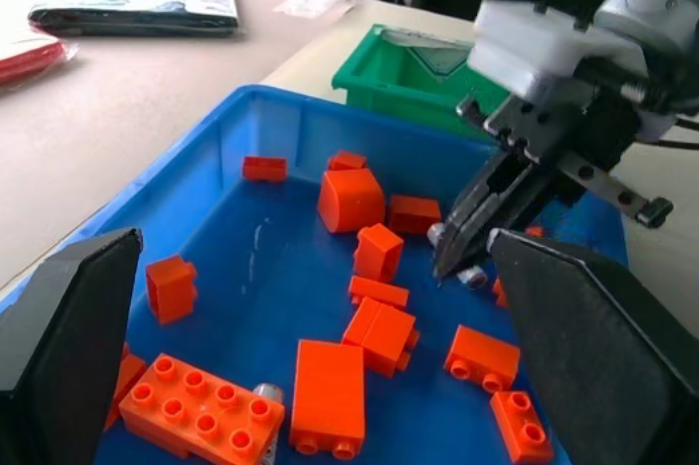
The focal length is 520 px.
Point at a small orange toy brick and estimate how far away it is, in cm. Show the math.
Pixel: (521, 432)
Opposite edges: (503, 435), (539, 421)
Size in pixels = sqrt((539 - 503)^2 + (435 - 421)^2) = 39 px
Actual size ≈ 1.6 cm
Distance from the camera = focal length * actual size / size in pixels = 520 * 1.6 / 39 = 21.3 cm
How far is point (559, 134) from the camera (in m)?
0.217
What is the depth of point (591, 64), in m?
0.193
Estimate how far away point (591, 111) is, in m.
0.213
